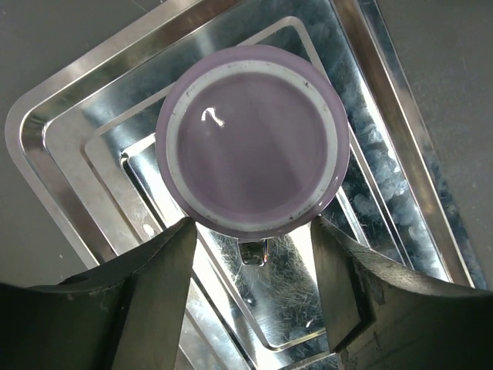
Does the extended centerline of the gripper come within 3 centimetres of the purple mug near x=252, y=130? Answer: No
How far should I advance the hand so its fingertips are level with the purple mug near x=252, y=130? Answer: ~1.6 centimetres
